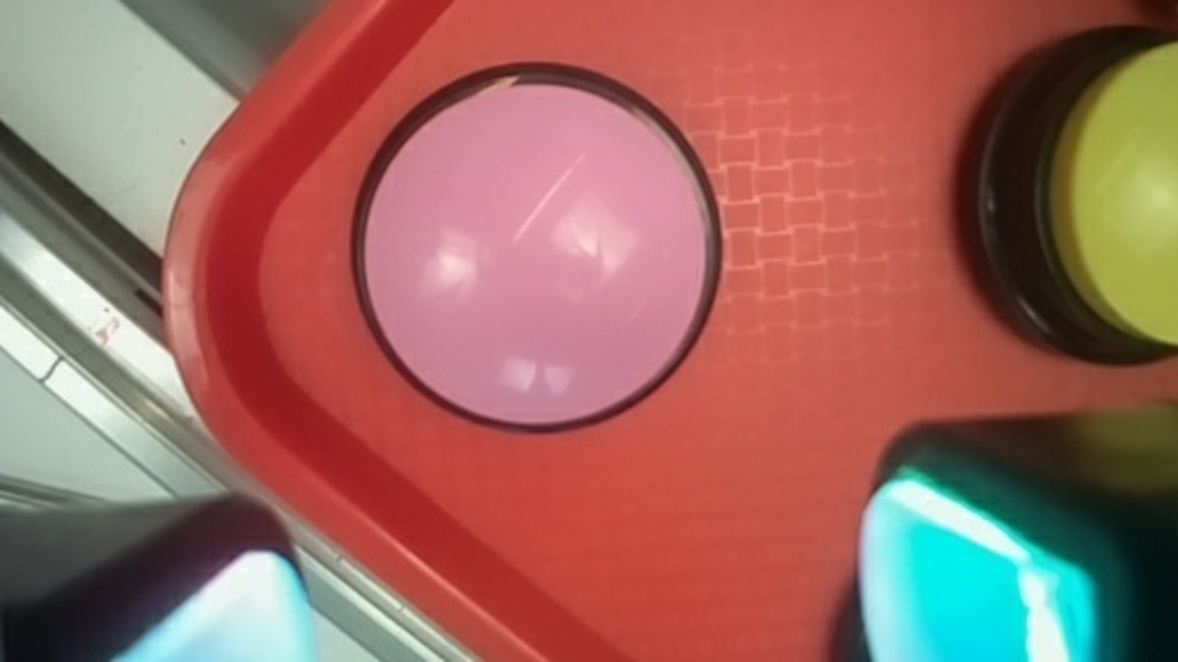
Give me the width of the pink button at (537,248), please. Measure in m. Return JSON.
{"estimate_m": 0.074}
